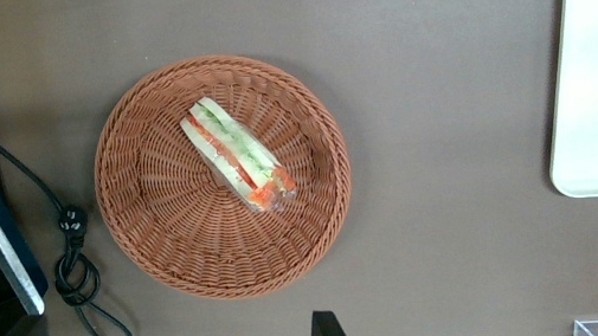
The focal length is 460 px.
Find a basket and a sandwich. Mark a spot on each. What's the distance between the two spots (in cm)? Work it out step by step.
Basket: at (160, 206), depth: about 58.2 cm
Sandwich: at (236, 156), depth: about 46.4 cm
Offset in the image plane: about 11.9 cm
Depth offset = 58.2 - 46.4 = 11.8 cm
Total distance = sqrt(offset in the image plane^2 + depth offset^2) = sqrt(11.9^2 + 11.8^2) = 16.8 cm
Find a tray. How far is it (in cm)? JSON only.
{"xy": [587, 76], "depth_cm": 51.4}
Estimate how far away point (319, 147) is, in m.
0.53
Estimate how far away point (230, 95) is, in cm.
54.0
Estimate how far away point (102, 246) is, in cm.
61.2
